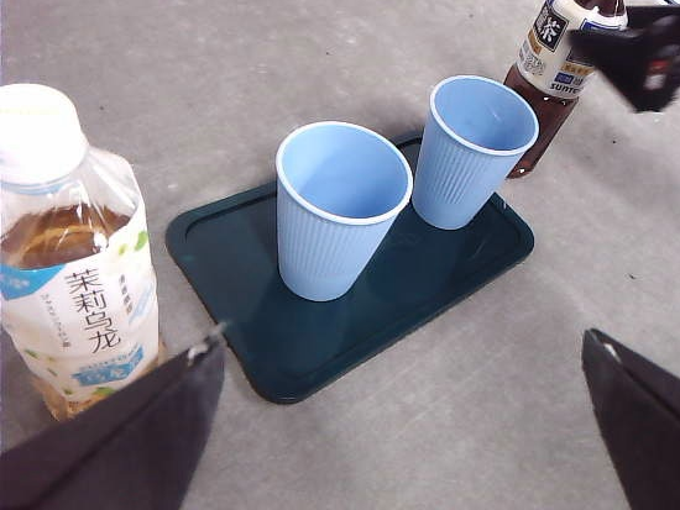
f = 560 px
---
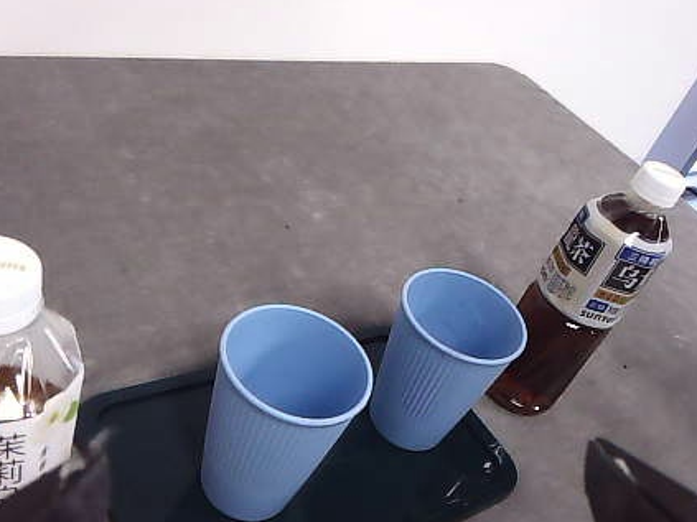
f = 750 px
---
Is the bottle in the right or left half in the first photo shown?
right
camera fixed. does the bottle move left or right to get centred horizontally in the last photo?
left
